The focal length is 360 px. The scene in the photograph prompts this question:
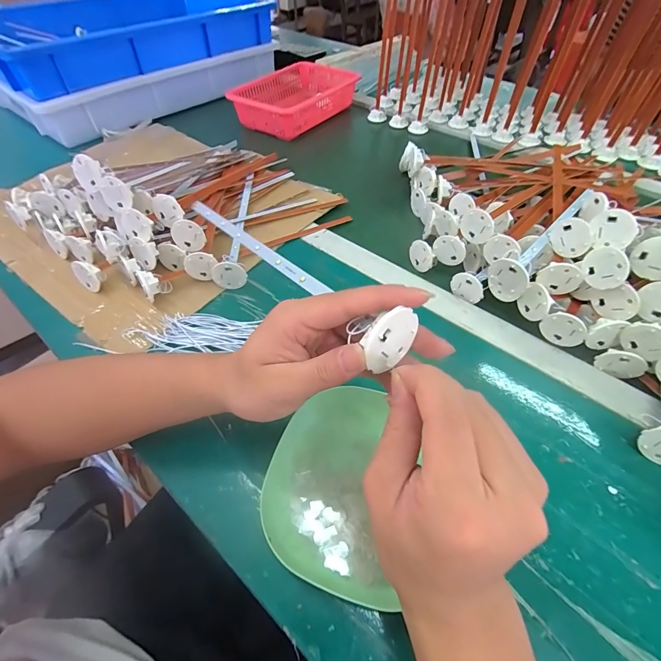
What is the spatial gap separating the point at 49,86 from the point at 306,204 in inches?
21.44

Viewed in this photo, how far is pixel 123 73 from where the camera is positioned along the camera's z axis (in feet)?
2.29

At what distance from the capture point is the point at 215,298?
1.375 ft

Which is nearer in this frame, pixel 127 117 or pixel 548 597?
pixel 548 597

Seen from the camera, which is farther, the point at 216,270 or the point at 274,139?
the point at 274,139

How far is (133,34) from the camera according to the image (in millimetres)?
652

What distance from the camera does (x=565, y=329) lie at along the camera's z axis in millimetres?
348

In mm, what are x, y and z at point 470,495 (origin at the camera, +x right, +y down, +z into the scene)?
(53, 62, 135)

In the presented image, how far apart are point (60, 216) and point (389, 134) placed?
617 millimetres

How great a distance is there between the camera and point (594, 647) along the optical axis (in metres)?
0.22

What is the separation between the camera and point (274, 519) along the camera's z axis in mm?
256

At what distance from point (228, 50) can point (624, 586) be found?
1061 millimetres

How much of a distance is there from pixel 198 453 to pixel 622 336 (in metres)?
0.40

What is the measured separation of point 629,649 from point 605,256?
0.29 metres

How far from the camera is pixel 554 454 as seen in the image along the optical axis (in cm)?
29.8

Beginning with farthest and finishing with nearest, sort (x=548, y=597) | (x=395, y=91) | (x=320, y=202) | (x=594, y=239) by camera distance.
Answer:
1. (x=395, y=91)
2. (x=320, y=202)
3. (x=594, y=239)
4. (x=548, y=597)

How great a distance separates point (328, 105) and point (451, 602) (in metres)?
0.83

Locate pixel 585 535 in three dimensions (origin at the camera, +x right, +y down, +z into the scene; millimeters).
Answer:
(186, 150, 261)

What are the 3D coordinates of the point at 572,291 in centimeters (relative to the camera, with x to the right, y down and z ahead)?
(24.8, -4.0, 36.7)

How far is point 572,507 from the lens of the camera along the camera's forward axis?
0.895 ft

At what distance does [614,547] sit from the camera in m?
0.26

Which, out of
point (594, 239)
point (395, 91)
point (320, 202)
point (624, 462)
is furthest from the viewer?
point (395, 91)

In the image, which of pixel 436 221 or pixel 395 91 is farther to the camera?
pixel 395 91
